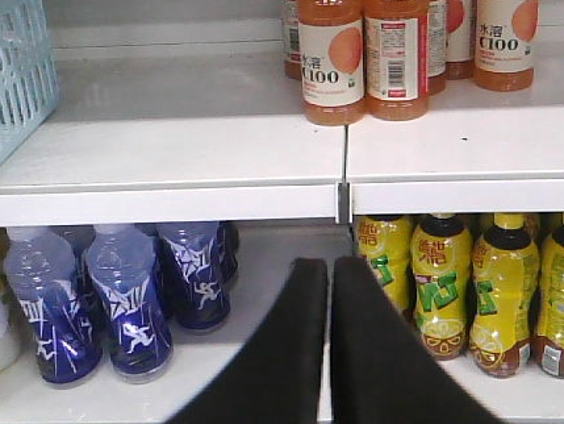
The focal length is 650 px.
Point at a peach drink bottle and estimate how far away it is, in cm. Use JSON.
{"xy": [397, 1], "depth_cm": 60.5}
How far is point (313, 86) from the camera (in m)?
0.642
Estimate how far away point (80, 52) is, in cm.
88.0
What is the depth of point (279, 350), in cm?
8.4
